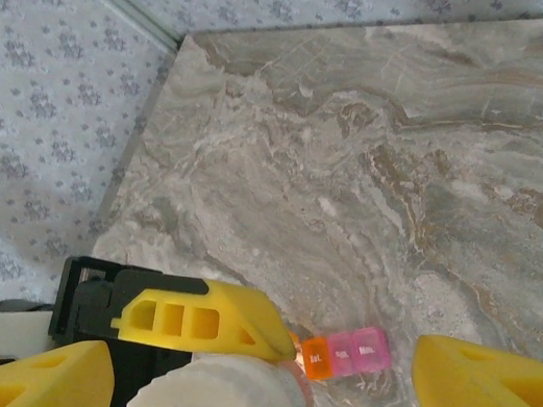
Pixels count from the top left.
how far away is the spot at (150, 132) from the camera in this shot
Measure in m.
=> 0.759 metres.
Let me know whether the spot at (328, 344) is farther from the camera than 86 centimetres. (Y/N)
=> N.
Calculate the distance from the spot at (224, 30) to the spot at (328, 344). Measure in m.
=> 0.570 metres.
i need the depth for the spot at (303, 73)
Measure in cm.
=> 59.2 centimetres.
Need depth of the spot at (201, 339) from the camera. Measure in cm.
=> 14.2 centimetres.
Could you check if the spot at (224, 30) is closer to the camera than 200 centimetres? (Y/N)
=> Y.
